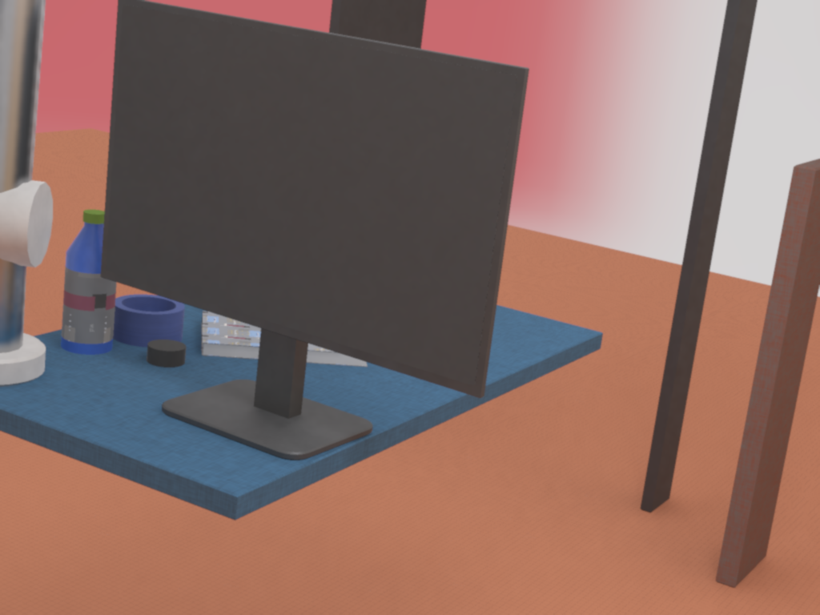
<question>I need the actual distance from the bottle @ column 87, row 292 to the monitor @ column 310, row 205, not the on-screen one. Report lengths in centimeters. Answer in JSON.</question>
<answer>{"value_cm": 40}</answer>
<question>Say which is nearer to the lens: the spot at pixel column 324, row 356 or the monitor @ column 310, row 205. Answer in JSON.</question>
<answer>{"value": "monitor @ column 310, row 205"}</answer>
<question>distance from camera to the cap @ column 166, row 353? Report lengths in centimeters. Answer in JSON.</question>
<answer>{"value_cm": 189}</answer>
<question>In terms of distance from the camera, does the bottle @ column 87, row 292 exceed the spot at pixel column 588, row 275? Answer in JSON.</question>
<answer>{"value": false}</answer>
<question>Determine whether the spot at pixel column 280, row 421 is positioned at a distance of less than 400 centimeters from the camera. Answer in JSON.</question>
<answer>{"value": true}</answer>
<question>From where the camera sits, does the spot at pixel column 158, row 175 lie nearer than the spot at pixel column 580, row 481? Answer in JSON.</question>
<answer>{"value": true}</answer>
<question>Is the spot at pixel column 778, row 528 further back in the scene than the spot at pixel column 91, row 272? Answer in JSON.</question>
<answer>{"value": true}</answer>
